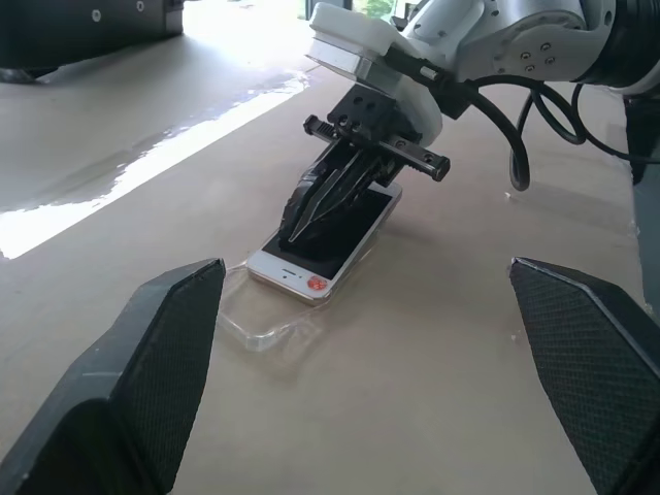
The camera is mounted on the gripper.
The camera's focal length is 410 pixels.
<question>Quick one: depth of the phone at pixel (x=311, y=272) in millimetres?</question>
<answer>249 mm</answer>
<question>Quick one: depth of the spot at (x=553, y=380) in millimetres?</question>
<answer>82 mm</answer>
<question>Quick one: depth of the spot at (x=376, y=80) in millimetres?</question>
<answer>232 mm</answer>
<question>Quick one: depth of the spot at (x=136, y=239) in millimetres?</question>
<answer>282 mm</answer>
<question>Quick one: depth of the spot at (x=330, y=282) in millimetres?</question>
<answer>244 mm</answer>
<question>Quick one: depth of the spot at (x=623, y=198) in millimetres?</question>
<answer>350 mm</answer>
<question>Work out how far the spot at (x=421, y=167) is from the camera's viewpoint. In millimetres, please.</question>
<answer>236 mm</answer>
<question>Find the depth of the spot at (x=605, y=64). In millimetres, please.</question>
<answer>261 mm</answer>
